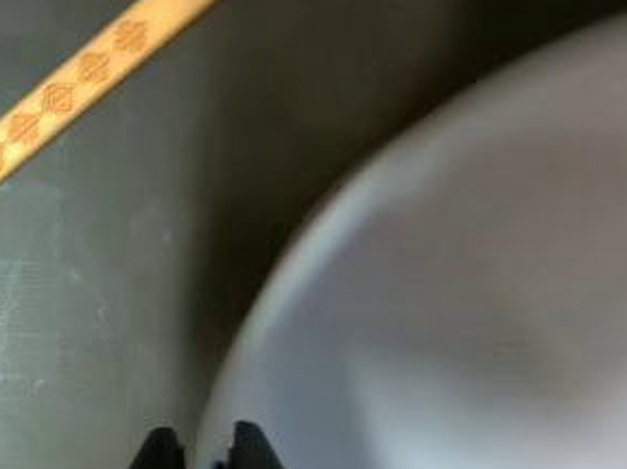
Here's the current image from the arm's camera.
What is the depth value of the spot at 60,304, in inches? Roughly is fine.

Roughly 4 inches from the viewpoint.

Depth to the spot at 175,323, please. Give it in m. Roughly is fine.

Roughly 0.12 metres from the viewpoint.

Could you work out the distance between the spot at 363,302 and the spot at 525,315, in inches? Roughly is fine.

It's about 1 inch.

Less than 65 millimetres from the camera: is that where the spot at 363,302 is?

No.

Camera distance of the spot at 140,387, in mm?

It's roughly 120 millimetres from the lens.

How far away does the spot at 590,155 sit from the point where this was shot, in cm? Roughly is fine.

11 centimetres, roughly.

